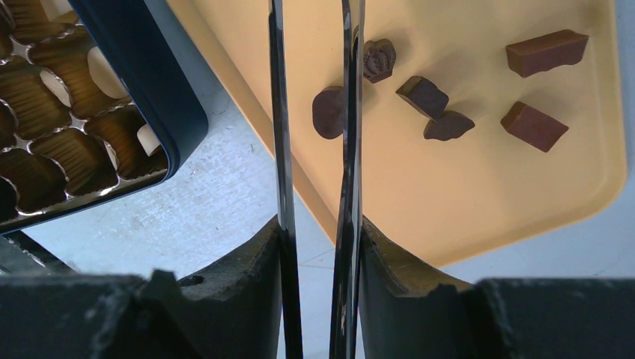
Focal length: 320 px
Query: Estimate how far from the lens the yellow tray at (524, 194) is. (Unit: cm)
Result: Approximately 25.6 centimetres.
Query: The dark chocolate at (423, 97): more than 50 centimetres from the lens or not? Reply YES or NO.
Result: NO.
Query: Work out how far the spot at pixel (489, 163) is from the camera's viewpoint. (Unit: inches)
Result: Approximately 9.6 inches.
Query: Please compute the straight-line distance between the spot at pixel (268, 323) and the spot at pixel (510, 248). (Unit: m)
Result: Approximately 0.268 metres.
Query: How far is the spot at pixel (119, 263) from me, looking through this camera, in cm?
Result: Approximately 31.8 centimetres.
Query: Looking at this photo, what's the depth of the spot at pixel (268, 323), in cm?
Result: Approximately 9.9 centimetres.
